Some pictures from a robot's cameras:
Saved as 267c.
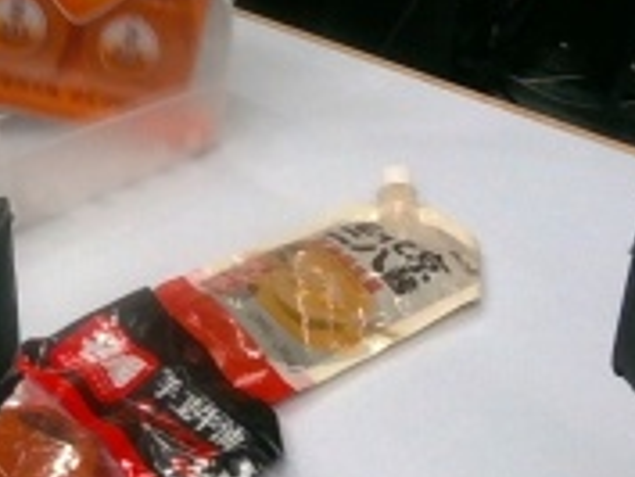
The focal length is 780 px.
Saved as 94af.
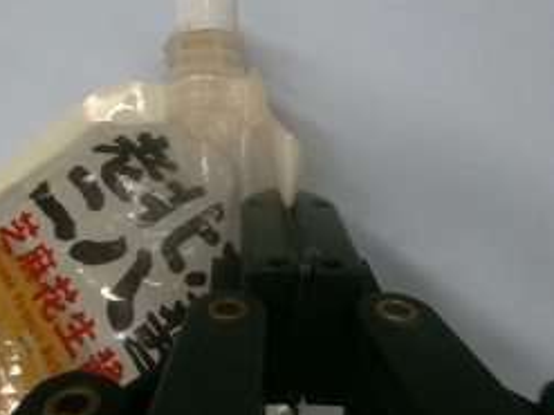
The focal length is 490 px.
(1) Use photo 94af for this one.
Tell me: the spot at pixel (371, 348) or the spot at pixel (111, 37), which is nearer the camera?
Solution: The closer one is the spot at pixel (371, 348).
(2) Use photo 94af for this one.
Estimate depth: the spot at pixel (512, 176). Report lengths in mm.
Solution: Roughly 139 mm from the viewpoint.
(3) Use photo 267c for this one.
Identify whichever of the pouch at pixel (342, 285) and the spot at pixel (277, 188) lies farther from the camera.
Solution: The farther one is the spot at pixel (277, 188).
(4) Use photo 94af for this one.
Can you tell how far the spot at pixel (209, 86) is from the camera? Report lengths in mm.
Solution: I'd estimate 116 mm.
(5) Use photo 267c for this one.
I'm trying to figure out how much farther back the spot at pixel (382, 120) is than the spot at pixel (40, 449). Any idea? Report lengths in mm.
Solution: Something like 277 mm.
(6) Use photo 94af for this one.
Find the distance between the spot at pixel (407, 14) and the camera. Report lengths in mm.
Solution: It's about 164 mm away.
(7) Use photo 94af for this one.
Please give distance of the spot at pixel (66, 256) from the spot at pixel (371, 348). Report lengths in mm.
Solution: Around 74 mm.
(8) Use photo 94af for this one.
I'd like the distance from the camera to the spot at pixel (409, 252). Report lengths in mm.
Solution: 129 mm, roughly.
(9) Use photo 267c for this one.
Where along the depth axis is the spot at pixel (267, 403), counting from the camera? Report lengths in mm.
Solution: I'd estimate 315 mm.
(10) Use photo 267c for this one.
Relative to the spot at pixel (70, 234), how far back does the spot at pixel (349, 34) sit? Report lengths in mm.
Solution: Around 1353 mm, I think.
